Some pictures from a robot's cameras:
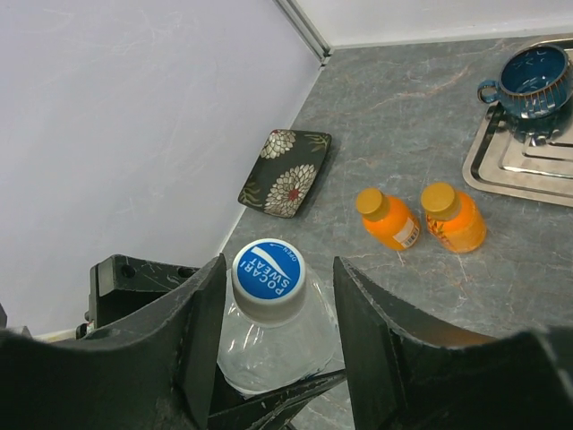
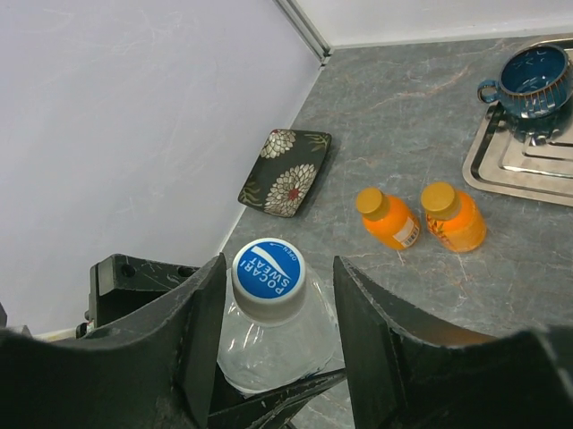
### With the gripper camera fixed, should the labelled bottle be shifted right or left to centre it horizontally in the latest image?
Left

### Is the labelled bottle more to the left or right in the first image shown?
Right

